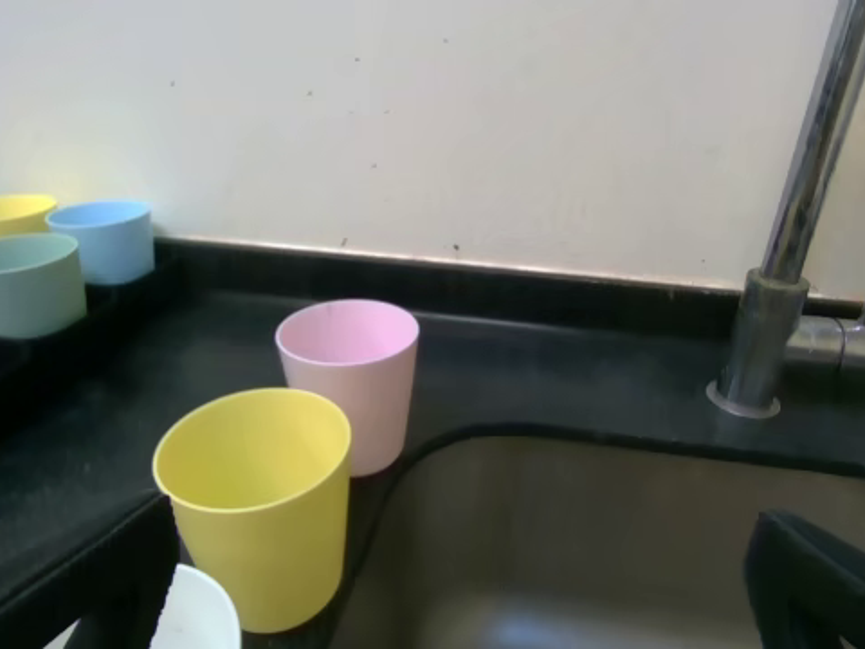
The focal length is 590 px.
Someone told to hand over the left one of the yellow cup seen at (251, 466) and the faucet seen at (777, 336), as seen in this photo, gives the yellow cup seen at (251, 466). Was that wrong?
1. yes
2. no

2

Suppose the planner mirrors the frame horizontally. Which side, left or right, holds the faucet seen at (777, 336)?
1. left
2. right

1

